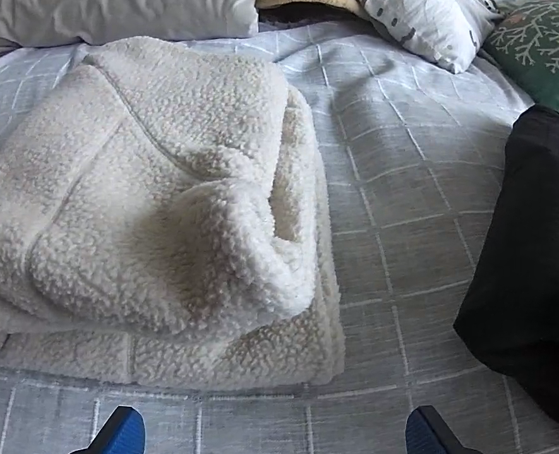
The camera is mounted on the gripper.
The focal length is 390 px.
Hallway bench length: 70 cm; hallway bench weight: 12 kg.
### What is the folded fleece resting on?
A grey bed cover

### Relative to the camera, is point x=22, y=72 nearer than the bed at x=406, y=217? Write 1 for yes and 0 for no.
0

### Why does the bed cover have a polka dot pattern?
It doesn't have polka dots; it has a grid of pale lines.

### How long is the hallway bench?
The hallway bench is 70 cm long.

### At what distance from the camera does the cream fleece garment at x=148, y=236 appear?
191 mm

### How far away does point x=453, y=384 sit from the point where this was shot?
228 mm

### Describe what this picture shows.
A folded, fluffy cream fleece lies on a bed with a grey checked cover, with pillows along the top and a black item on the right.

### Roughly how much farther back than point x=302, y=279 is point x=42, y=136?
77 mm

